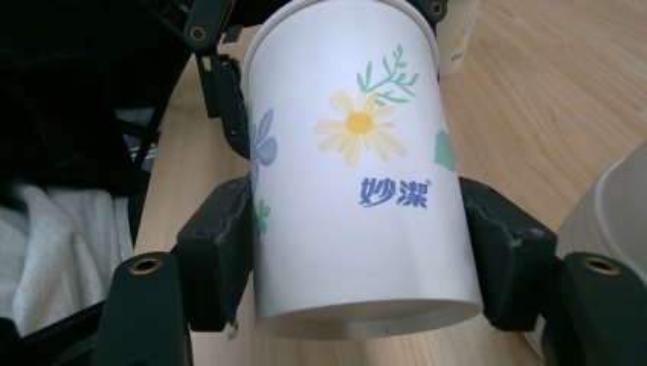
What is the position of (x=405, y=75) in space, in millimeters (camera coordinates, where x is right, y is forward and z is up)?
(21, 83, 27)

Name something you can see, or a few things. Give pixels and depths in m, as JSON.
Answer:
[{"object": "cup", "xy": [359, 174], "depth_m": 0.071}]

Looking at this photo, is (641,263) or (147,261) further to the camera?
(641,263)

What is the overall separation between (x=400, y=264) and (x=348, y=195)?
0.017 metres

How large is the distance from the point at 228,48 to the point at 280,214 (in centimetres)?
41.3

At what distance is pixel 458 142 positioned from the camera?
0.269 meters

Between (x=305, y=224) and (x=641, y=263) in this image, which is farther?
(x=641, y=263)

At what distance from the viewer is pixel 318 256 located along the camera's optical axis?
0.067m

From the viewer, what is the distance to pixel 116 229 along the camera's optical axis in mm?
302

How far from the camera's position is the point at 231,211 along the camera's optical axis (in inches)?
3.00

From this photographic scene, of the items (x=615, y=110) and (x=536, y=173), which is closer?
(x=536, y=173)

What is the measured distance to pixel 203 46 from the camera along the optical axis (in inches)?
4.77

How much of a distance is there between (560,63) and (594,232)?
0.269 m

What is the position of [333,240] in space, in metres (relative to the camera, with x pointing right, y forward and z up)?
(0.002, 0.067, -0.012)

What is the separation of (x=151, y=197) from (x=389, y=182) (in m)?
0.269

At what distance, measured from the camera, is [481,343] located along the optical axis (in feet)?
0.581

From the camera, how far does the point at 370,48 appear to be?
0.270 ft

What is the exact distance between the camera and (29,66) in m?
0.282
